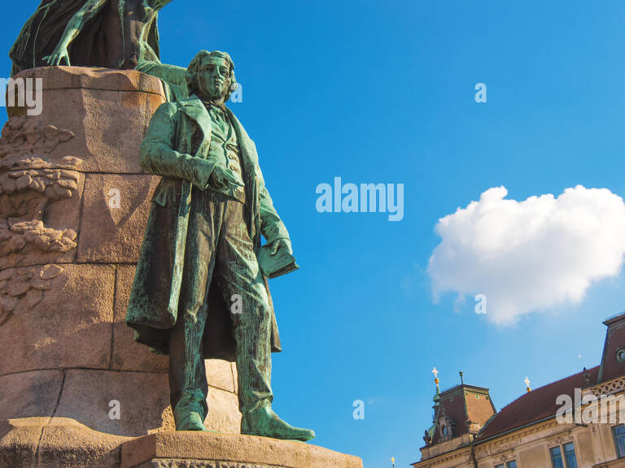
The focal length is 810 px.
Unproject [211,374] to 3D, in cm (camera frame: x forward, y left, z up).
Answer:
(540, 66, -92)

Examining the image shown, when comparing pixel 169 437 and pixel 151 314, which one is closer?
pixel 169 437

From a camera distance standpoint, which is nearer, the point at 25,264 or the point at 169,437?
the point at 169,437

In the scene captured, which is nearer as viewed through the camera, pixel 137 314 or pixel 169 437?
pixel 169 437

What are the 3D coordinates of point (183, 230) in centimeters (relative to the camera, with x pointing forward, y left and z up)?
(493, 77, 2)

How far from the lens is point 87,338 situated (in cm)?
510

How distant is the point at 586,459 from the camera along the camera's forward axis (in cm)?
4627

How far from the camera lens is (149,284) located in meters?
4.86

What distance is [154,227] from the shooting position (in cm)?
502

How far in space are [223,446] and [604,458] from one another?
150 feet

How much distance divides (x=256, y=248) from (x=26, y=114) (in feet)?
7.16

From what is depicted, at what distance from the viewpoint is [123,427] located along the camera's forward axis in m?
4.70

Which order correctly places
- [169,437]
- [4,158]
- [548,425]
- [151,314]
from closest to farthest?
[169,437]
[151,314]
[4,158]
[548,425]

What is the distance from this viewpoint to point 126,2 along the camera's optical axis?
722 centimetres

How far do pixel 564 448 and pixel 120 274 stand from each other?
1862 inches

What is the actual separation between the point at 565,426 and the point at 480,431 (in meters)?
10.6

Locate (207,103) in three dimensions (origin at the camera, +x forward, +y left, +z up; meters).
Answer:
(5.61, 0.72, 0.89)

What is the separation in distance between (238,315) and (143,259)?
66 centimetres

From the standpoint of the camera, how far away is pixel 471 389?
2419 inches

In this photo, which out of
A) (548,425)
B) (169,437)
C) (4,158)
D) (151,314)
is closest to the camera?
(169,437)

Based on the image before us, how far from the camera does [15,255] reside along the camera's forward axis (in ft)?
18.0

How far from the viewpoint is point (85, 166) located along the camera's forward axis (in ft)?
19.2

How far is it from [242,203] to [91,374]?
1426 mm
